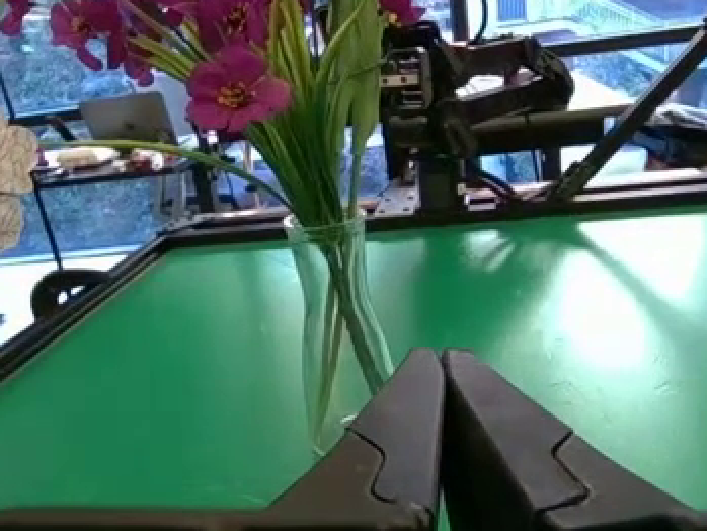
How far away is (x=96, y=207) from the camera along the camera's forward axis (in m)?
2.83

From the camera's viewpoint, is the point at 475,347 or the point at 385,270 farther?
the point at 385,270

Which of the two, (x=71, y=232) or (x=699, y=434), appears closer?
(x=699, y=434)

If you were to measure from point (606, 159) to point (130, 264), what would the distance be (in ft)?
1.88

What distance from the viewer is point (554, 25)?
3.34 meters

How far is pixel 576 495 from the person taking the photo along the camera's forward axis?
0.06 m

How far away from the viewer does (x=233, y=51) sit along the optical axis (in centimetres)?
27.1

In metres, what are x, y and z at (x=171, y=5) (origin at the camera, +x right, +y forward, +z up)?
(-0.075, 0.273, 0.107)

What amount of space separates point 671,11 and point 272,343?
344.2cm

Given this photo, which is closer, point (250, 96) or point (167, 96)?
point (250, 96)

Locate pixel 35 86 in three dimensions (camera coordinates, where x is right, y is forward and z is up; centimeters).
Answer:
(-158.3, 332.4, 89.5)

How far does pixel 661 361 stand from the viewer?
45.0 centimetres

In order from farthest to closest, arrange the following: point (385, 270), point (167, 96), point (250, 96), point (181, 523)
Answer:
1. point (167, 96)
2. point (385, 270)
3. point (250, 96)
4. point (181, 523)

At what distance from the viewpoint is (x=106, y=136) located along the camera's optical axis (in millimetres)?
2445

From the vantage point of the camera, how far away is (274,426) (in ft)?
1.47

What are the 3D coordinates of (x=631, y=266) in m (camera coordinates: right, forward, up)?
(0.265, 0.613, -0.001)

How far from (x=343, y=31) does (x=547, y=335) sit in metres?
0.31

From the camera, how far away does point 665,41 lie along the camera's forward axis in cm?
324.3

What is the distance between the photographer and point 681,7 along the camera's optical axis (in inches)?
127.05

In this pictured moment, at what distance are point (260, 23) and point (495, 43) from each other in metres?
0.62

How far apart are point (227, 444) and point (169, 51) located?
0.26 m

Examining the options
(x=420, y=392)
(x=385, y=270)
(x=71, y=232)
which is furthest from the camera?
(x=71, y=232)

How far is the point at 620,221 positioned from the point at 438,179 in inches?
8.54
